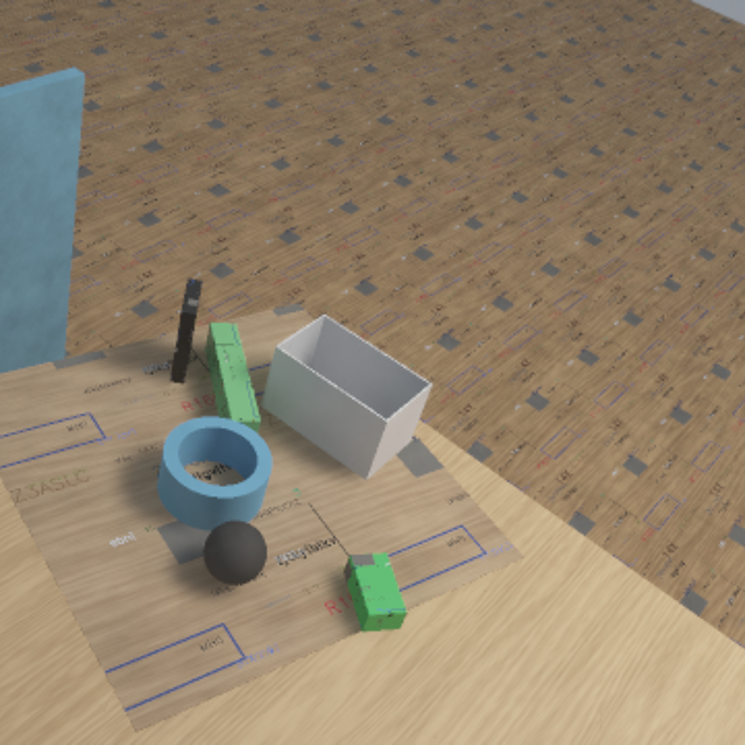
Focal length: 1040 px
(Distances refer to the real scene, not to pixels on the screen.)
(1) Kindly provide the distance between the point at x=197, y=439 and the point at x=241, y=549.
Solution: approximately 152 mm
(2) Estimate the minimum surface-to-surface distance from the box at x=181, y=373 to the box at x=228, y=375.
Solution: approximately 16 mm
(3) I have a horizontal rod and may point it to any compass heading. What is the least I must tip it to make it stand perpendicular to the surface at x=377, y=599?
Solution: approximately 89°
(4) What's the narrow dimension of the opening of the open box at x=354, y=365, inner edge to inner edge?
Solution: approximately 81 mm
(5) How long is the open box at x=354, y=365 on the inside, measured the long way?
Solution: approximately 139 mm
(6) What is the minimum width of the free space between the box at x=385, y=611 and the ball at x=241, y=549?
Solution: approximately 79 mm
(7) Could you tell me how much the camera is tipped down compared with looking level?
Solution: approximately 39°
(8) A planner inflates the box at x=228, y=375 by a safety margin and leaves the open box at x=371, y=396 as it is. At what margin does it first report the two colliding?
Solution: approximately 19 mm
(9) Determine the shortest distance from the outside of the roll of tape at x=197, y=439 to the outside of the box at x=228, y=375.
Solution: approximately 8 mm
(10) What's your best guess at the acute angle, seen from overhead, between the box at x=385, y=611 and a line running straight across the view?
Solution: approximately 74°
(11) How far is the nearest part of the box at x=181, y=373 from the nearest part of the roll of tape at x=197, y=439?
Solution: approximately 98 mm
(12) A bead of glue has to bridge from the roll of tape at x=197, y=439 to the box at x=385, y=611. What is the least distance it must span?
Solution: approximately 100 mm
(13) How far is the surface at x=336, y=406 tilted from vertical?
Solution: approximately 0°
